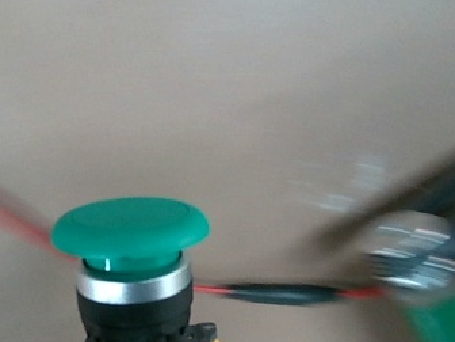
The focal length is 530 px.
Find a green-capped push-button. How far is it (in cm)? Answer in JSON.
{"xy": [136, 238], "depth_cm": 12.6}
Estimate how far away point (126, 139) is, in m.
0.246
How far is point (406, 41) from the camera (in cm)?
24.2
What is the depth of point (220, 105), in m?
0.244
